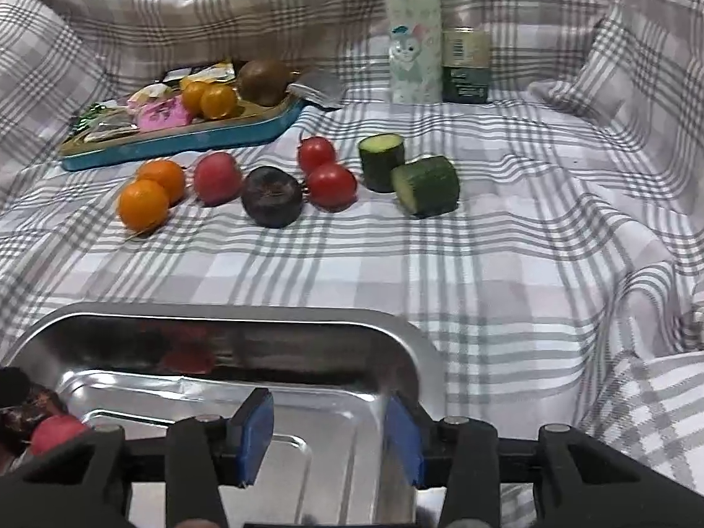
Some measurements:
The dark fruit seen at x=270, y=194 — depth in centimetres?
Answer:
approximately 32.6 centimetres
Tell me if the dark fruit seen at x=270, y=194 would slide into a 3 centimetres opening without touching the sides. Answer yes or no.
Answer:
no
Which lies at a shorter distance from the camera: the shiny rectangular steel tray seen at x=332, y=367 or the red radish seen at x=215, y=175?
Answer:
the shiny rectangular steel tray
